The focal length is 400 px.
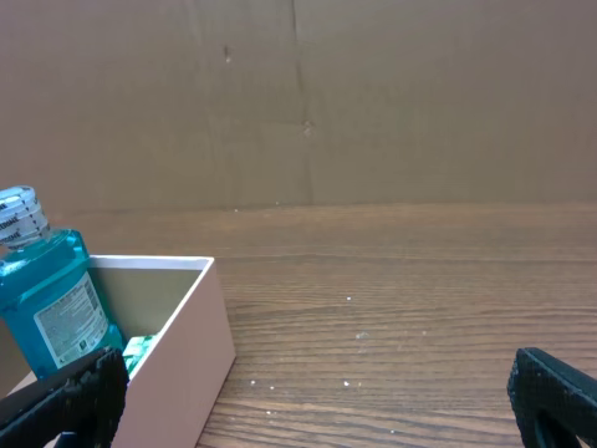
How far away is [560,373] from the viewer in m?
0.075

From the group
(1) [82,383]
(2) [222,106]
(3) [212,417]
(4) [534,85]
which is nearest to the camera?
(1) [82,383]

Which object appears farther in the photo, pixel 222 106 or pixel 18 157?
pixel 18 157

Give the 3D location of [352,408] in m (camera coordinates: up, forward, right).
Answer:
(-0.137, 0.297, 0.040)

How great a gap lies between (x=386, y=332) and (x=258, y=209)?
0.340 metres

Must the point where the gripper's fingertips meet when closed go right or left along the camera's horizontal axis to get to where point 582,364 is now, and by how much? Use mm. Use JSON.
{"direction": "right", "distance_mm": 220}

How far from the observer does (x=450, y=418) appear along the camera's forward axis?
11.02 inches

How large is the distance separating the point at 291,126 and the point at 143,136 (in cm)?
23.5

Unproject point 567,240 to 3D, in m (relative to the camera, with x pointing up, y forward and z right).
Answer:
(-0.020, 0.468, 0.322)

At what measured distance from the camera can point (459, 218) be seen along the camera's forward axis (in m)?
0.547

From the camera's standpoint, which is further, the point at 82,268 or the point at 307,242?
the point at 307,242

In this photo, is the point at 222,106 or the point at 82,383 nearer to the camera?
the point at 82,383

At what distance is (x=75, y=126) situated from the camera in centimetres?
64.4

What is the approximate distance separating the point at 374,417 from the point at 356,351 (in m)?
0.067

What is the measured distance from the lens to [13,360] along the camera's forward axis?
1.157 feet

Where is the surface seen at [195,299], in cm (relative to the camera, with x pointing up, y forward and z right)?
(-5.2, 28.1, -7.0)

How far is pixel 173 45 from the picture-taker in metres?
0.561

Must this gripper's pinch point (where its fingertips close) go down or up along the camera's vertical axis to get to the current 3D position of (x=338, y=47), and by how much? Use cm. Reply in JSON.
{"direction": "up", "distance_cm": 26.6}

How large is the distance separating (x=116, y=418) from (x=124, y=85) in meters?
0.602

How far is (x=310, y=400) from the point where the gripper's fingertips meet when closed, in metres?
0.236

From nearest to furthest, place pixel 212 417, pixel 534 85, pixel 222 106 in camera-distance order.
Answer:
pixel 212 417
pixel 534 85
pixel 222 106

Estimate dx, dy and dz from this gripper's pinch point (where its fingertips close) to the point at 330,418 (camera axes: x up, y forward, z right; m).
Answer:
(-0.107, 0.197, 0.020)

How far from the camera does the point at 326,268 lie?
0.473 metres

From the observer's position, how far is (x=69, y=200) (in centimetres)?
71.5

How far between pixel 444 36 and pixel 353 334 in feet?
1.264

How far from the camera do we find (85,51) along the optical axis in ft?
1.921

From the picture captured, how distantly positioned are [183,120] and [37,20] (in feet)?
0.782
